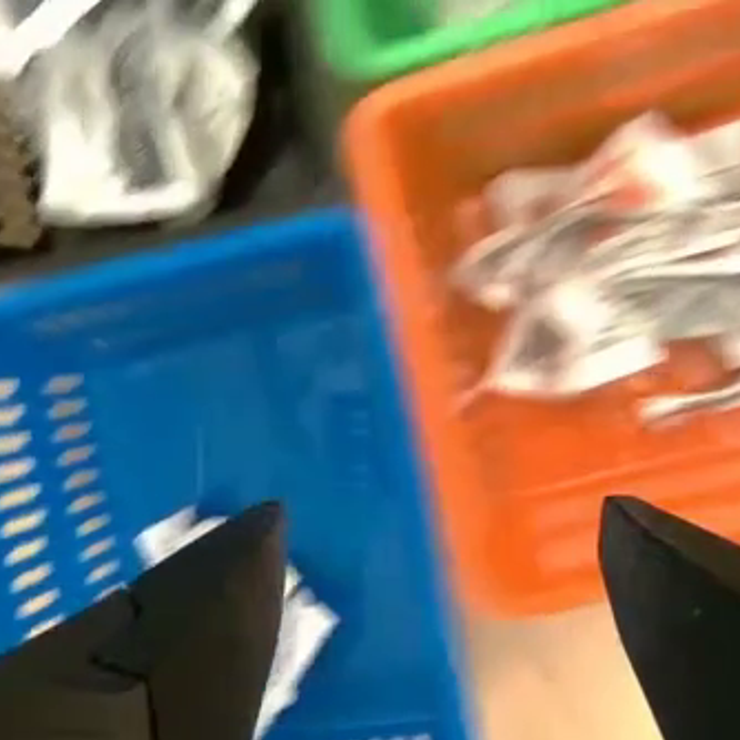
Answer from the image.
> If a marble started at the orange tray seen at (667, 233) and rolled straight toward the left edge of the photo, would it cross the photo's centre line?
Yes
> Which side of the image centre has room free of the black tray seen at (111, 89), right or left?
Right
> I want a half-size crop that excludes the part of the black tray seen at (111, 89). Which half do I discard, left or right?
Left
